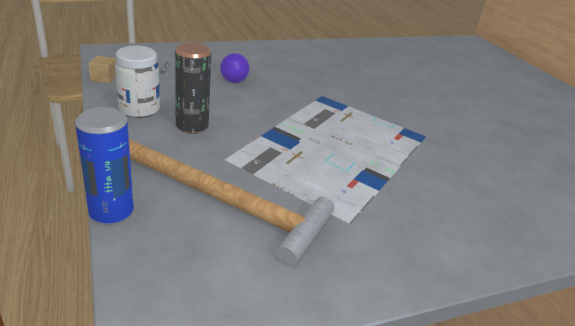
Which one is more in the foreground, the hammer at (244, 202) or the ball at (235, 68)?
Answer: The hammer is the nearer one.
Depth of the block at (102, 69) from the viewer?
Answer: Roughly 82.3 centimeters from the viewpoint.
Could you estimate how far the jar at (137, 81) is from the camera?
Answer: 71.1 centimeters, roughly.
